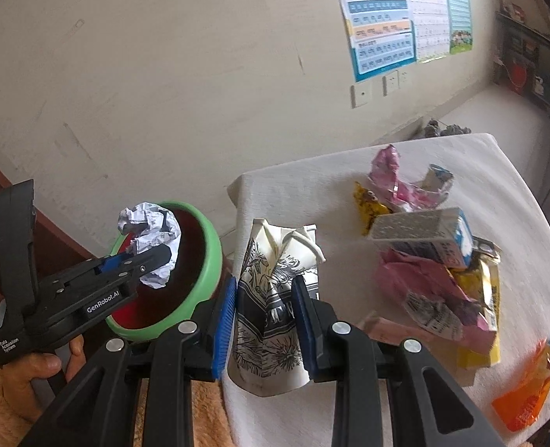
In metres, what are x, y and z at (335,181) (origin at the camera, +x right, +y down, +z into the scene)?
(0.095, -0.065, 0.363)

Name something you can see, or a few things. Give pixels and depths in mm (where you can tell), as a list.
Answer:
- yellow packet (485, 312)
- orange bag (527, 394)
- milk carton (422, 238): 189 mm
- bin (204, 269): 299 mm
- white-covered table (515, 210)
- pink wrapper (418, 288): 191 mm

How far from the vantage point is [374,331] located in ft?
0.643

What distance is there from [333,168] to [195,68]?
37.7 cm

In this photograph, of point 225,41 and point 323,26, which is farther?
point 323,26

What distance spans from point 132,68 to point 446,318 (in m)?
0.640

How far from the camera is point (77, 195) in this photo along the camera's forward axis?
460 millimetres

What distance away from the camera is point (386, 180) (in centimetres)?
29.7

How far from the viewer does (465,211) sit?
268 mm

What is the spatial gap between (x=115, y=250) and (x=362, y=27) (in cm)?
89.2

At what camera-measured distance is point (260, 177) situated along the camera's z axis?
41.4cm

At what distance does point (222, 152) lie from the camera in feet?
2.030

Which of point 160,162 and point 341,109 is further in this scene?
point 341,109

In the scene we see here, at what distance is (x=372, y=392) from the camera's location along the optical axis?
1.92 inches

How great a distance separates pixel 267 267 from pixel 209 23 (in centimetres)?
53.9

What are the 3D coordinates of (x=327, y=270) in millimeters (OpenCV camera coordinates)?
(64, 57, 286)

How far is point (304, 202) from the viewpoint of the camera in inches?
14.01

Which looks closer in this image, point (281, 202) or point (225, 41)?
point (281, 202)
